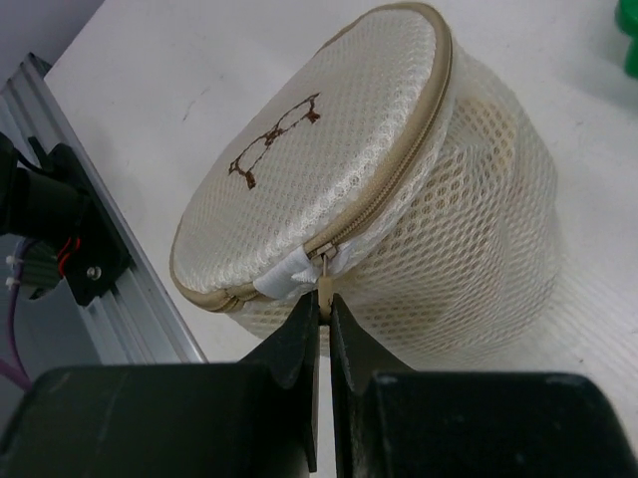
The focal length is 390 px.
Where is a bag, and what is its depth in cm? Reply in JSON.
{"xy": [395, 166], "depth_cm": 11.9}
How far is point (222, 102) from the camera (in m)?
0.375
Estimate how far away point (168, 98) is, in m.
0.408
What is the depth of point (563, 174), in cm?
24.3
